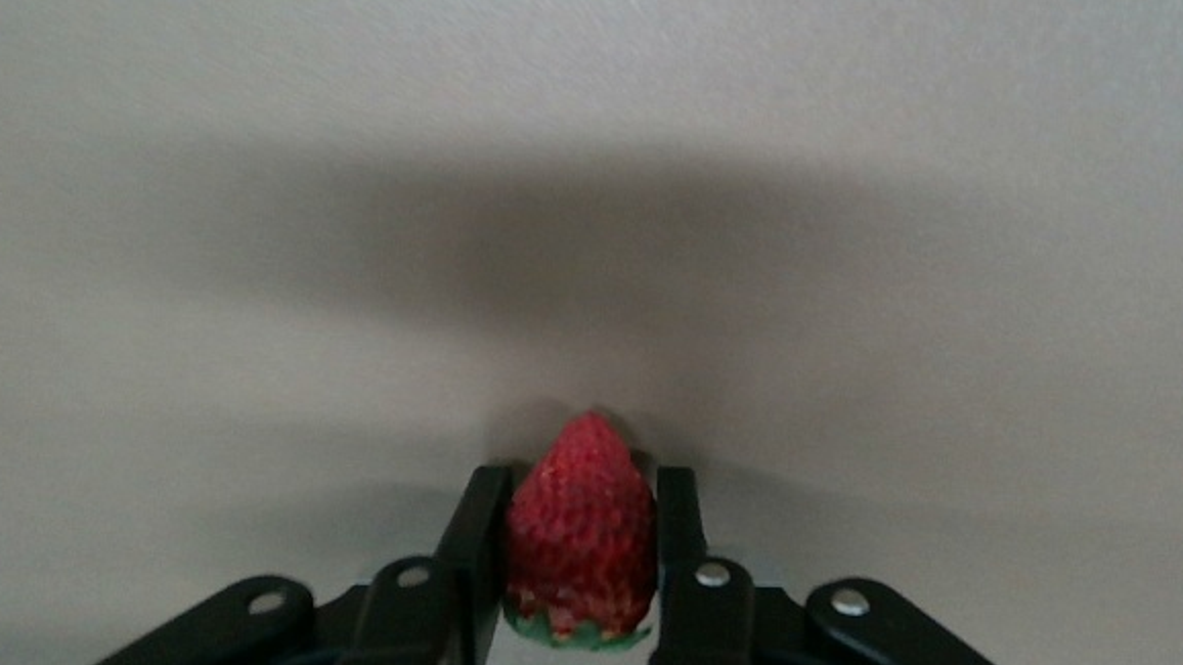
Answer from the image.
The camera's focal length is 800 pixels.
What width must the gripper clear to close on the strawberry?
~26 mm.

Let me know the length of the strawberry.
~39 mm.

